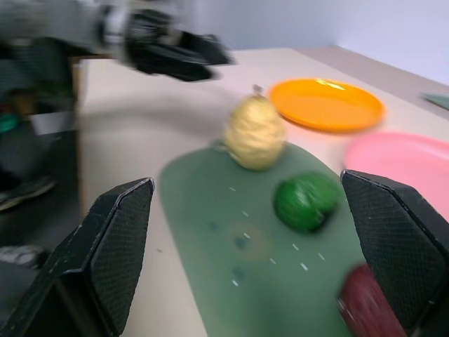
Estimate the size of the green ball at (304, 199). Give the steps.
True span ≈ 5.9 cm
Endpoints: (284, 223), (325, 175)
Span in the image = √((325 − 284)² + (223 − 175)²) = 63 px
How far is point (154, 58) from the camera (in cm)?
28.0
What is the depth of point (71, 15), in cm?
27.5
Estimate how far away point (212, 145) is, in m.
0.385
